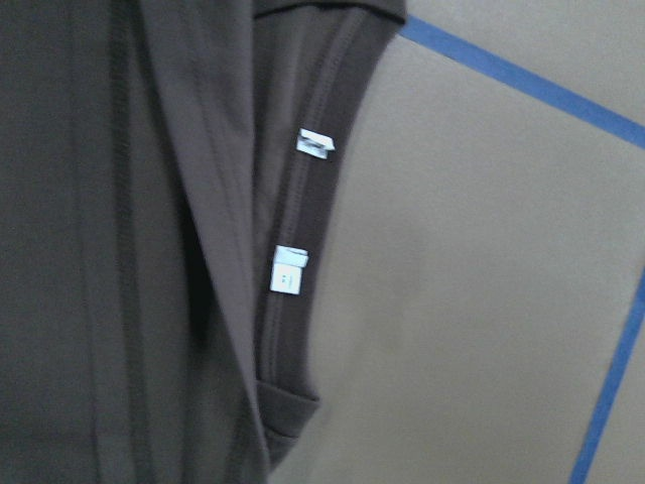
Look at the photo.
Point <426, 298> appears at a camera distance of 214 millimeters.
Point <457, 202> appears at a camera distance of 213 millimeters.
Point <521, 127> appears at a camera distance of 217 millimeters.
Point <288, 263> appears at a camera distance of 196 millimeters.
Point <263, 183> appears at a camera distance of 193 millimeters.
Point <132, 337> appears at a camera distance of 187 millimeters.
